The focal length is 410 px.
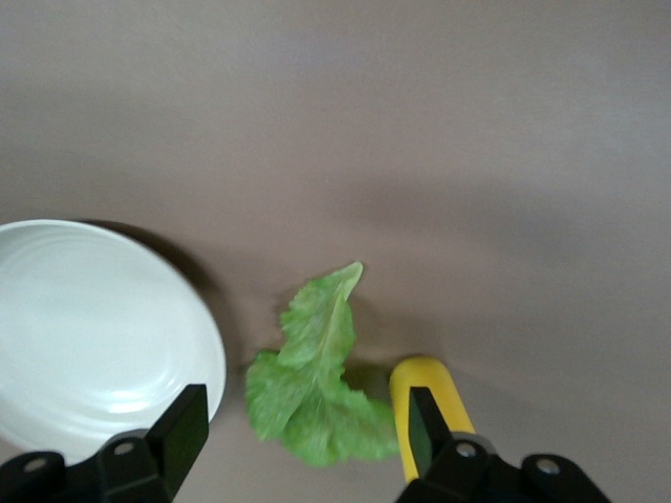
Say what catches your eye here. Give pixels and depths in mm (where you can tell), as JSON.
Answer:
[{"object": "beige plate", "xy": [94, 335], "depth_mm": 303}, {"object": "yellow mustard bottle", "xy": [425, 383]}, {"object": "green lettuce leaf", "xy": [314, 378], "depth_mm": 302}]

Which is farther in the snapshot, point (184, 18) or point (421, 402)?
point (184, 18)

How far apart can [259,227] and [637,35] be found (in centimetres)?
26.1

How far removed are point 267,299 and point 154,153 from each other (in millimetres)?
125

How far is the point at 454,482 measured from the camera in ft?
0.312

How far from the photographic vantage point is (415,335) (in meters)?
0.306

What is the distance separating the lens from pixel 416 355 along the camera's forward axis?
311 millimetres

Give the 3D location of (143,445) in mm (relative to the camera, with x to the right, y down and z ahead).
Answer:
(-54, 54, 112)

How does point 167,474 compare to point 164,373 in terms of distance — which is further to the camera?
point 164,373

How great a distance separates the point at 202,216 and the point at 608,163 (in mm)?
272

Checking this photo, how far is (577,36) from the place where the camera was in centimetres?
24.0

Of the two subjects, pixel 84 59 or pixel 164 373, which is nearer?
pixel 84 59

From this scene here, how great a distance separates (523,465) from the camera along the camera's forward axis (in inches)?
3.99

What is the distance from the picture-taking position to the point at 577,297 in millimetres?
295

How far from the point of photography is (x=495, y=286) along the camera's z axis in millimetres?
293

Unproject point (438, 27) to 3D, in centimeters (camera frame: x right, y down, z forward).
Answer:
(6.0, -13.4, 23.9)

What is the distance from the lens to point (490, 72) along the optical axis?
0.247m

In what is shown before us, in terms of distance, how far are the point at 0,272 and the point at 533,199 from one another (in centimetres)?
36.9
